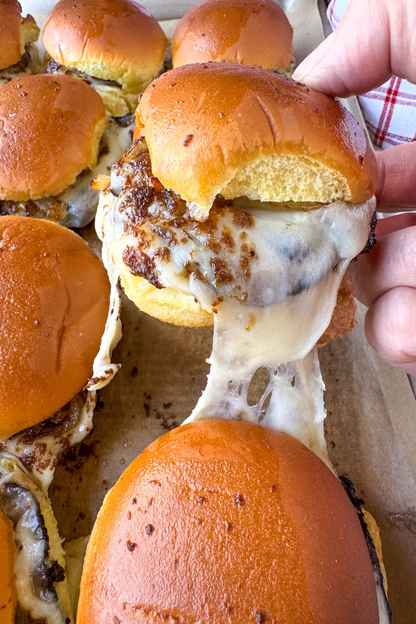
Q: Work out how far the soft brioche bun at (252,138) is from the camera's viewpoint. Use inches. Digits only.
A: 5.7
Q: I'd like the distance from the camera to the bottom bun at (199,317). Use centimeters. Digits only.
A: 17.1
